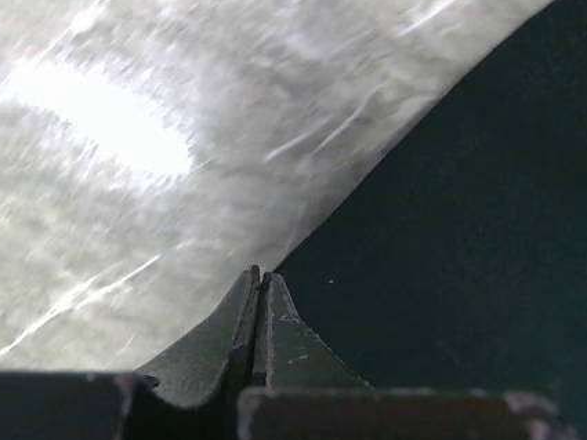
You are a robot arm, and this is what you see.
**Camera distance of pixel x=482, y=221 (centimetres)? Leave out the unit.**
17.3

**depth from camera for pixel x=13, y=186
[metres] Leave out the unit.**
0.171

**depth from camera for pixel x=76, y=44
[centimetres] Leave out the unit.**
15.7

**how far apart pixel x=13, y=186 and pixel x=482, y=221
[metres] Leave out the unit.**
0.151

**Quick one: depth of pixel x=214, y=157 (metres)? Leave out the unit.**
0.171

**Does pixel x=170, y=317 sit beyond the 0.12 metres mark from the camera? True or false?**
True.

